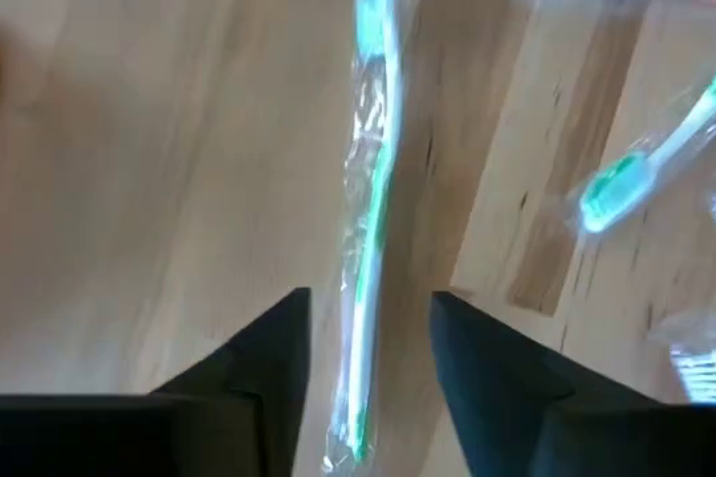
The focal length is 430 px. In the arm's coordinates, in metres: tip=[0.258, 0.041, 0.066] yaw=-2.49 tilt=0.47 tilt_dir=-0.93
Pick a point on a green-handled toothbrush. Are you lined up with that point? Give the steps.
Green-handled toothbrush: pixel (367, 252)
Spot straight below the gripper: (360, 310)
Offset right in the image: about 0.003 m
Offset up in the image: about 0.022 m
Image right, in the arm's axes = (cos(yaw), sin(yaw)) = (cos(-2.49), sin(-2.49)) = (-0.795, -0.606)
Image up, in the arm's axes = (-sin(yaw), cos(yaw)) = (0.606, -0.795)
Move = offset right * image right + offset up * image up = 0.003 * (-0.795, -0.606) + 0.022 * (0.606, -0.795) = (0.011, -0.019) m
Target = tip + move = (0.258, 0.041) + (0.011, -0.019) = (0.269, 0.022) m
Distance to move = sqrt(0.011^2 + (-0.019)^2) = 0.022 m
Lined up (within 0.02 m)? 0.022 >= 0.02, so no
